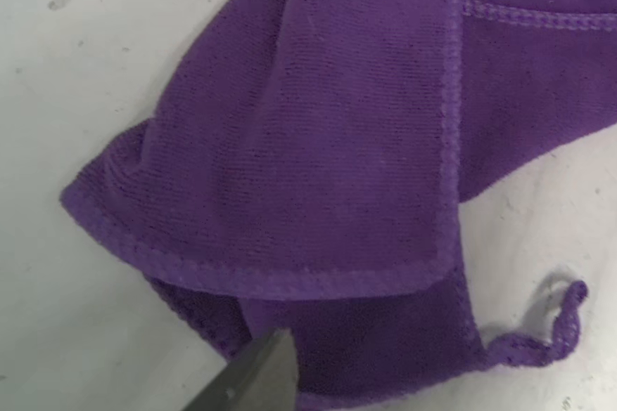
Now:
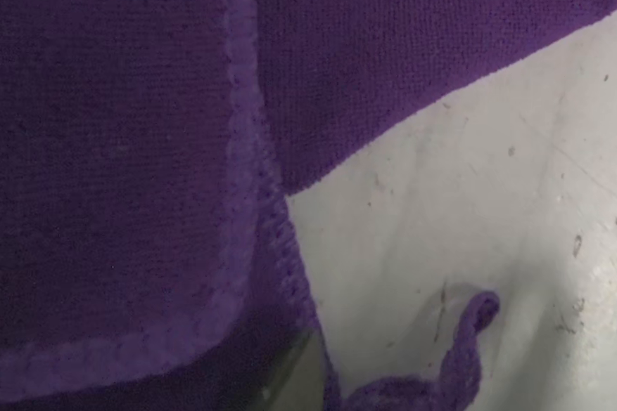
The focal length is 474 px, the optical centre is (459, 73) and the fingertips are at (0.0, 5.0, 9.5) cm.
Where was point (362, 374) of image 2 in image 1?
[497, 330]
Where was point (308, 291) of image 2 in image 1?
[463, 271]
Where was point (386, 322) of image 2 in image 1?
[511, 299]
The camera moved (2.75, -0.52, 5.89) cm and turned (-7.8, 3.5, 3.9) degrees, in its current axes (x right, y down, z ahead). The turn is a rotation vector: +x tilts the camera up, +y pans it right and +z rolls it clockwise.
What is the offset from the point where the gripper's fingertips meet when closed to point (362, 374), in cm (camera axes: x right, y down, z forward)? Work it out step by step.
Match in image 1: (497, 330)
Lens distortion: small
Corrected for the turn = (497, 330) rotated by (7.8, -3.5, -3.9) degrees = (481, 249)
Disparity in y = 249 - 374 = -125 px
Pixels from centre = 249 - 73 = 176 px
Depth = (focal length * move down - pixels from centre * move ahead) / disparity = (474 * (-0.52) - 176 * 5.89) / (-125) = (-246.48 - 1036.64) / (-125) = -1283.12 / (-125) = 10.3 cm
Right of the camera ~ -2.1 cm
Down from the camera ~ 6.1 cm
Offset = (right, down, depth) - fingertips = (-2.1, 6.1, 10.3) - (0.0, 5.0, 9.5) = (-2.1, 1.1, 0.8) cm
Would the fingertips close on that exact spot? maybe
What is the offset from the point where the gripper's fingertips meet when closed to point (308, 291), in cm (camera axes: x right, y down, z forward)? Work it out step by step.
Match in image 1: (463, 271)
Lens distortion: small
Corrected for the turn = (463, 271) rotated by (7.8, -3.5, -3.9) degrees = (445, 199)
Disparity in x = 445 - 308 = 137 px
Pixels from centre = 445 - 459 = -14 px
Depth = (focal length * move right - pixels from centre * move ahead) / disparity = (474 * 2.75 - (-14) * 5.89) / 137 = (1303.5 - (-82.46)) / 137 = 1385.96 / 137 = 10.1 cm
Right of the camera ~ -3.2 cm
Down from the camera ~ 4.4 cm
Offset = (right, down, depth) - fingertips = (-3.2, 4.4, 10.1) - (0.0, 5.0, 9.5) = (-3.2, -0.6, 0.6) cm
Would the fingertips close on that exact spot? maybe
